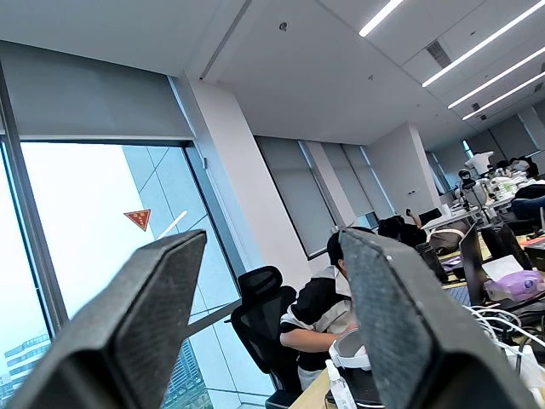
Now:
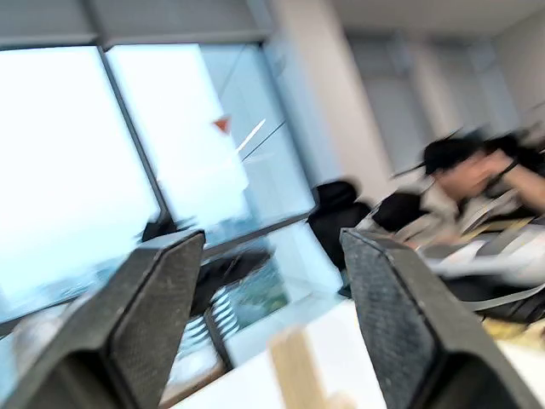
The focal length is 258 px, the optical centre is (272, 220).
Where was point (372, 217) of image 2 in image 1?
[292, 309]
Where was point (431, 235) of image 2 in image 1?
[344, 324]
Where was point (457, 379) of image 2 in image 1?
on the gripper
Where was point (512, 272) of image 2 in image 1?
hidden
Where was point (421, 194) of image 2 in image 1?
[334, 280]
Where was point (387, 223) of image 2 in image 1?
[306, 314]
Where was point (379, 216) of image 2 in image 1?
[298, 306]
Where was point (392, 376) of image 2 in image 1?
on the gripper
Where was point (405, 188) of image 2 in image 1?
[318, 278]
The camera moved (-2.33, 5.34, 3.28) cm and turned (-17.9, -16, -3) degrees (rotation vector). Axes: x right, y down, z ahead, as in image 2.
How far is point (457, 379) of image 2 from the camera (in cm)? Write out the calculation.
In image 1: it moves with the camera, so can't triangulate
Estimated depth ~ 5.0 cm
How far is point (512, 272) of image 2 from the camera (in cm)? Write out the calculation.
In image 1: hidden, so can't triangulate
Estimated depth ~ 52.3 cm
